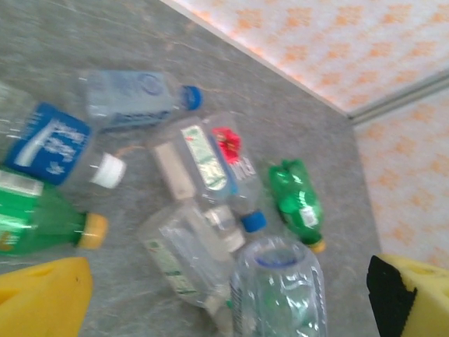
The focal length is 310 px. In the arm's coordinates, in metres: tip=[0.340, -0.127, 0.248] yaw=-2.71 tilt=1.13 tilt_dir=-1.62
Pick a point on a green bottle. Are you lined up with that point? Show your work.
Green bottle: at (295, 196)
Going straight down, the gripper lands at: (27, 298)
Error right in the picture ≈ 0.309 m
Error up in the picture ≈ 0.148 m
Picture right, in the arm's axes = (cos(yaw), sin(yaw)) = (cos(-2.71), sin(-2.71)) = (-0.908, -0.418)
Picture up, in the arm's axes = (-sin(yaw), cos(yaw)) = (0.418, -0.908)
Move = error right × picture right + error up × picture up = 0.309 × (-0.908, -0.418) + 0.148 × (0.418, -0.908) = (-0.219, -0.264) m
Goal = tip + move = (0.340, -0.127) + (-0.219, -0.264) = (0.121, -0.391) m
Distance to move = √((-0.219)² + (-0.264)²) = 0.343 m
Lined up (within 0.02 m)? 0.343 ≥ 0.02, so no
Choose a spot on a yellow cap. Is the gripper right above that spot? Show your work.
Yellow cap: at (96, 223)
Going straight down, the gripper lands at: (27, 298)
Error right in the picture ≈ 0.027 m
Error up in the picture ≈ 0.057 m
Picture right, in the arm's axes = (cos(yaw), sin(yaw)) = (cos(-2.71), sin(-2.71)) = (-0.908, -0.418)
Picture up, in the arm's axes = (-sin(yaw), cos(yaw)) = (0.418, -0.908)
Move = error right × picture right + error up × picture up = 0.027 × (-0.908, -0.418) + 0.057 × (0.418, -0.908) = (-0.001, -0.063) m
Goal = tip + move = (0.340, -0.127) + (-0.001, -0.063) = (0.339, -0.190) m
Distance to move = √((-0.001)² + (-0.063)²) = 0.063 m
Lined up (within 0.02 m)? 0.063 ≥ 0.02, so no
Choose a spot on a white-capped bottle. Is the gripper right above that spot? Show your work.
White-capped bottle: at (27, 135)
Going straight down, the gripper lands at: (27, 298)
Error right in the picture ≈ -0.043 m
Error up in the picture ≈ 0.108 m
Picture right, in the arm's axes = (cos(yaw), sin(yaw)) = (cos(-2.71), sin(-2.71)) = (-0.908, -0.418)
Picture up, in the arm's axes = (-sin(yaw), cos(yaw)) = (0.418, -0.908)
Move = error right × picture right + error up × picture up = -0.043 × (-0.908, -0.418) + 0.108 × (0.418, -0.908) = (0.084, -0.080) m
Goal = tip + move = (0.340, -0.127) + (0.084, -0.080) = (0.424, -0.207) m
Distance to move = √(0.084² + (-0.080)²) = 0.116 m
Lined up (within 0.02 m)? 0.116 ≥ 0.02, so no
